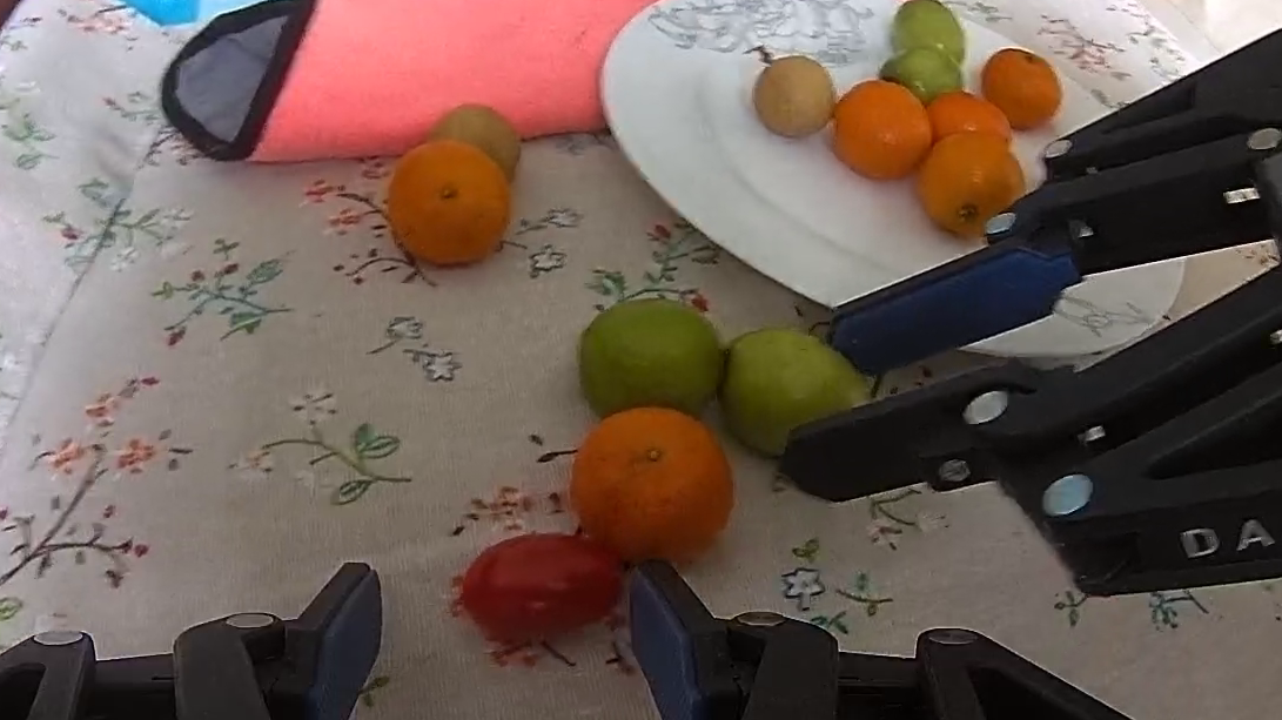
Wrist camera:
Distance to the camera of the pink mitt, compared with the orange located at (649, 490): farther.
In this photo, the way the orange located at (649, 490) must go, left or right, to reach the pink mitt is left.
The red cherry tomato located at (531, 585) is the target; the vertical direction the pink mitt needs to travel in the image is down.
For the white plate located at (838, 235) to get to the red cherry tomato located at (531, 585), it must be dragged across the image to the left.
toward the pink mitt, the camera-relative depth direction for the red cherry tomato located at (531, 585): farther
